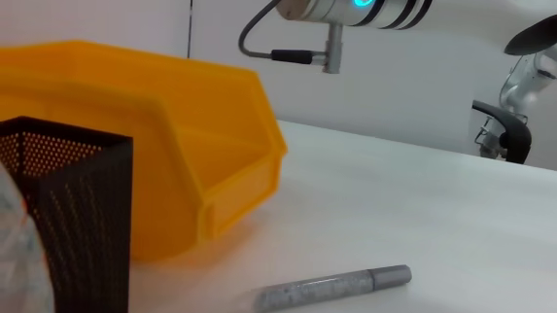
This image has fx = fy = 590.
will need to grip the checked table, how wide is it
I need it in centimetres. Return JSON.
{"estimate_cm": null}
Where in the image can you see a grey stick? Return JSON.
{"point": [330, 289]}
